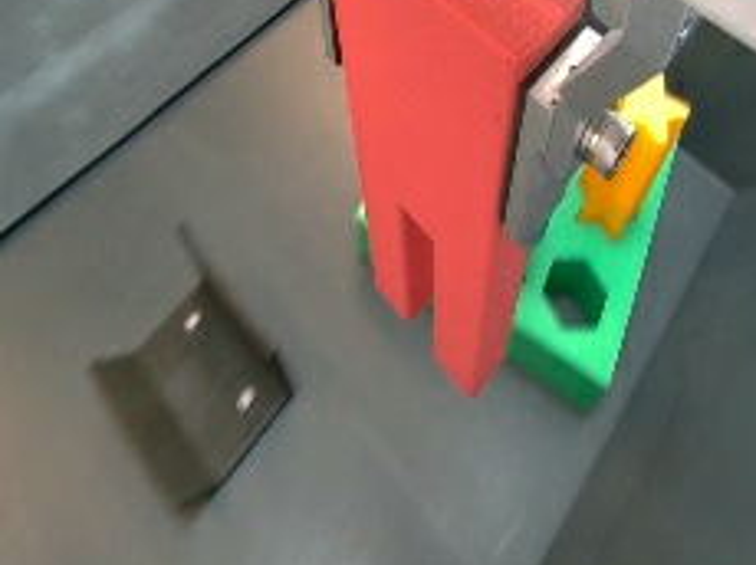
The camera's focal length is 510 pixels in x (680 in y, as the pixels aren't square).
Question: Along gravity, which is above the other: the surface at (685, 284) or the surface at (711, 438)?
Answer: The surface at (711, 438)

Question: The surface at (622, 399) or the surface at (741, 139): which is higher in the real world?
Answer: The surface at (741, 139)

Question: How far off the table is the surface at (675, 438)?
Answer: 4.5 centimeters

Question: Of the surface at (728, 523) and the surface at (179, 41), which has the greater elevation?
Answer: The surface at (728, 523)

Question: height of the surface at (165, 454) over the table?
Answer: 2.5 centimeters

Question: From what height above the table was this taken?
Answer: 42.5 centimeters

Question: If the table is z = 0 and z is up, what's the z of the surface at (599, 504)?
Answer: 2.1 centimeters

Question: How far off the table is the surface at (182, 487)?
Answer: 2.8 centimeters

